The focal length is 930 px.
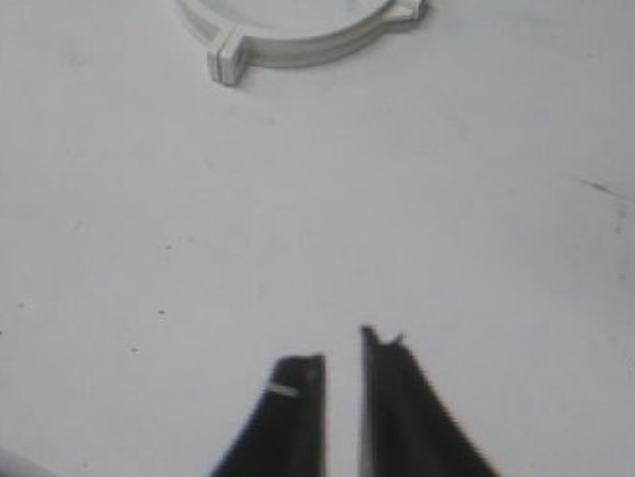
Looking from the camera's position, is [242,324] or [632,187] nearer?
[242,324]

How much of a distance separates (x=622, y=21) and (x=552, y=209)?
0.116 meters

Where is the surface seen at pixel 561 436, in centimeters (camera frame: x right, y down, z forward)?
(9.0, 7.3, 35.3)

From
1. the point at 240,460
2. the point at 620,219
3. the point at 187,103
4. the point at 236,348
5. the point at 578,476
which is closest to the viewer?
the point at 240,460

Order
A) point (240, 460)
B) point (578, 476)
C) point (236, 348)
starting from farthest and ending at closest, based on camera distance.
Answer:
point (236, 348) > point (578, 476) > point (240, 460)

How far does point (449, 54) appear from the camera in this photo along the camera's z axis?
44.0cm

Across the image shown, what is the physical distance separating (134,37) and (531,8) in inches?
7.66

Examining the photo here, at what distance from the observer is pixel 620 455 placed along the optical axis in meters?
0.349

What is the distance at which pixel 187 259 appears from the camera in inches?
15.30

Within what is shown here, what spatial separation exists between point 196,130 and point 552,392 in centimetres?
18.9

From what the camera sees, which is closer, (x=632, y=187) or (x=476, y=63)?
(x=632, y=187)

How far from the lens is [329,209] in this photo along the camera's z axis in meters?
0.400

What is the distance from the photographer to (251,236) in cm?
39.4

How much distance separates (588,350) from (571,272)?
33 millimetres

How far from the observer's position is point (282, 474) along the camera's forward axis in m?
0.086

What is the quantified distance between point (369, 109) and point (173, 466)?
0.584ft

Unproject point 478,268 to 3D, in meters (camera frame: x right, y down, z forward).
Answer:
(0.066, 0.012, 0.386)

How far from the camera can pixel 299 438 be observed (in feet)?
0.303

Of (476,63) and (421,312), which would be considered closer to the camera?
(421,312)

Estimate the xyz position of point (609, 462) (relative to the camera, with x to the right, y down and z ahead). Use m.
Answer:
(0.106, 0.081, 0.348)

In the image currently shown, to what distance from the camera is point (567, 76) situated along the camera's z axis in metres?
0.433

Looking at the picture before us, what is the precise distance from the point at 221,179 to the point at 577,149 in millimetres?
158

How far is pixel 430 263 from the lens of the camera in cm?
38.7
